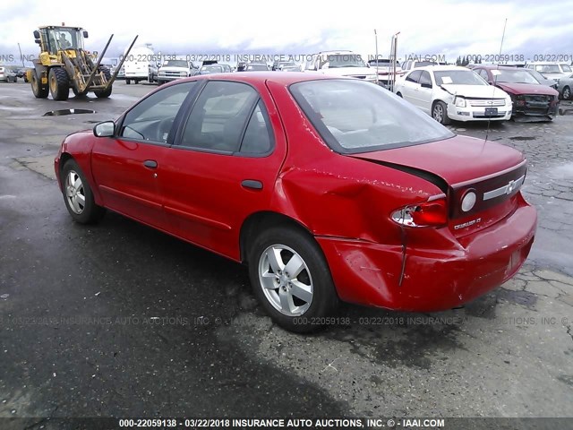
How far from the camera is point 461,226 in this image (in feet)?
8.54

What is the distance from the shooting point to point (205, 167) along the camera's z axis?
3393 millimetres

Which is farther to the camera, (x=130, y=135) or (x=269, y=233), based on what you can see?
(x=130, y=135)

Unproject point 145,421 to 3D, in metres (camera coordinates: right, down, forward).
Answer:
(-0.69, 1.02, 2.35)

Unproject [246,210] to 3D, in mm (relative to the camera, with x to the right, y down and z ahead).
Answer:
(-259, -32, 3111)

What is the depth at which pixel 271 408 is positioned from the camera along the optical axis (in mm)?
2426

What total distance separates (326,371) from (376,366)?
294mm

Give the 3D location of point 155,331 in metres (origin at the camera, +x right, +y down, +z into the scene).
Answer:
(-0.85, 0.75, 3.11)

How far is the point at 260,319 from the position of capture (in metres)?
3.25

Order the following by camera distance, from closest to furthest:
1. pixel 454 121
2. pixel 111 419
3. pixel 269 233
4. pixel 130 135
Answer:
pixel 111 419
pixel 269 233
pixel 130 135
pixel 454 121

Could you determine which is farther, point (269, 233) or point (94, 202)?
point (94, 202)

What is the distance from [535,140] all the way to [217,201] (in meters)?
9.76

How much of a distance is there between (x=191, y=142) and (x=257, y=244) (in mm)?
1028

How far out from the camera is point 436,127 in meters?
3.56

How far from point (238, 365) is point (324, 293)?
0.65m

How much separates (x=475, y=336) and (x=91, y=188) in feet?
12.1

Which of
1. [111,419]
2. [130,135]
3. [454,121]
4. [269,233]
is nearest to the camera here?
[111,419]

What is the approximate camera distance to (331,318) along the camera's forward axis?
9.84 feet

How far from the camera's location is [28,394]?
2.52 m

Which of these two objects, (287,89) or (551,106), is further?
(551,106)

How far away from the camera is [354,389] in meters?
2.56

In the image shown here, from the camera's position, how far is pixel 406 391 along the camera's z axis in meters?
2.54

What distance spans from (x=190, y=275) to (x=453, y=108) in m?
10.1
